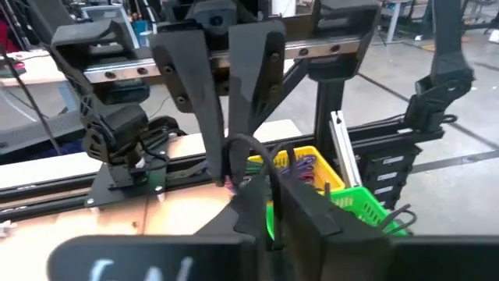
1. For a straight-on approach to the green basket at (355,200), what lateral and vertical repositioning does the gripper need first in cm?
right: 13.4, then down: 13.9
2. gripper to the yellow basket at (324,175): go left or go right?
right
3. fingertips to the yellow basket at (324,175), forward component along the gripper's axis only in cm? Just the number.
25.1
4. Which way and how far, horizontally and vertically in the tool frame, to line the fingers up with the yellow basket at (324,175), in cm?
right: 10.1, then down: 12.3
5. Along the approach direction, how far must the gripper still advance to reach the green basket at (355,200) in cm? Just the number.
20.5
